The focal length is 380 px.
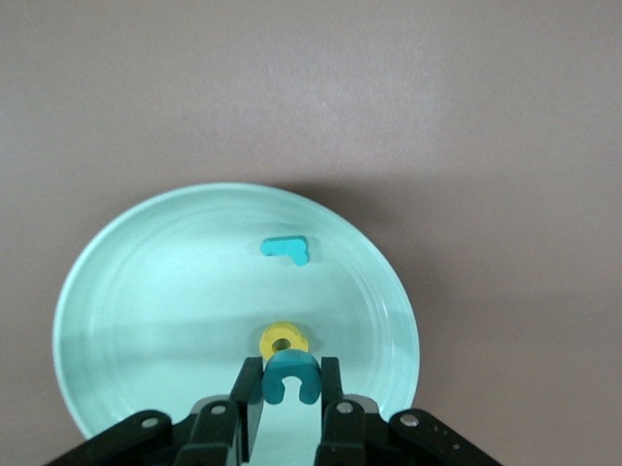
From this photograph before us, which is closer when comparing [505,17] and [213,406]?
[213,406]

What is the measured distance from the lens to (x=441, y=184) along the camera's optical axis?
0.689 ft

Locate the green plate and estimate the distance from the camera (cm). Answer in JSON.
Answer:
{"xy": [146, 291], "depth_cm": 21.5}

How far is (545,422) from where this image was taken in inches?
9.54

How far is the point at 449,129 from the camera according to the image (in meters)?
0.20

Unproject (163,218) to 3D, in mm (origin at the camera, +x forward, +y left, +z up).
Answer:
(199, 79, 10)

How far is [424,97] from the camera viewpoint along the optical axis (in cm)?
20.0

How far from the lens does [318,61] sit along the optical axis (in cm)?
19.6

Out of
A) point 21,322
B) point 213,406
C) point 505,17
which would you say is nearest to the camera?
point 213,406

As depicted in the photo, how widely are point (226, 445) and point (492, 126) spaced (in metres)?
0.20

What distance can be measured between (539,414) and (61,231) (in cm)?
31.4

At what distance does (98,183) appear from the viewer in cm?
20.8

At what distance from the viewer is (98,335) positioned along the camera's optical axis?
21.2 cm

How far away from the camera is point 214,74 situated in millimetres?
197

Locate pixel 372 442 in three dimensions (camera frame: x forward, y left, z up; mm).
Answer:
(108, -17, -59)

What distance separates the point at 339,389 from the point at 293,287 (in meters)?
0.09

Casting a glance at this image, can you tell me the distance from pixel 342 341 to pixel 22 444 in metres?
0.22
